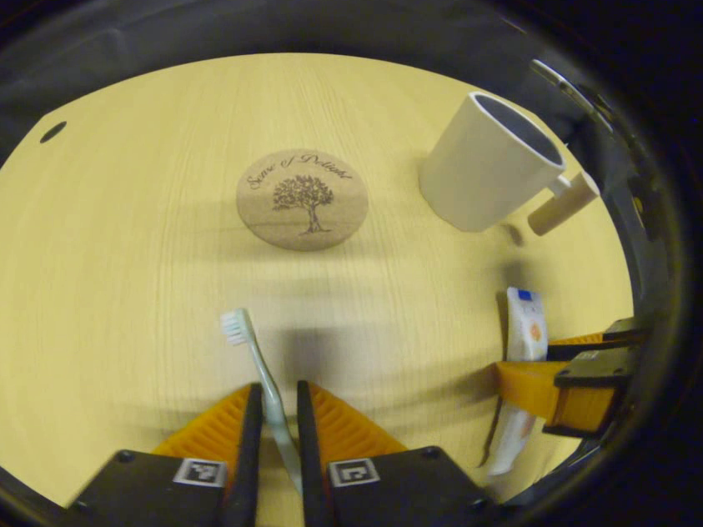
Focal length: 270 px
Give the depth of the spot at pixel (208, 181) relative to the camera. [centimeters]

17.3

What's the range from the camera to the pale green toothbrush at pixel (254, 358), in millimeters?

136

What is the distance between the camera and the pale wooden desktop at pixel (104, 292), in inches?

5.0

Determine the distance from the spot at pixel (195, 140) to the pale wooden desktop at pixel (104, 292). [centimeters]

16.5

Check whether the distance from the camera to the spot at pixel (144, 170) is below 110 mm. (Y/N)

N

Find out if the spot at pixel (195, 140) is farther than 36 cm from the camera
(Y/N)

N

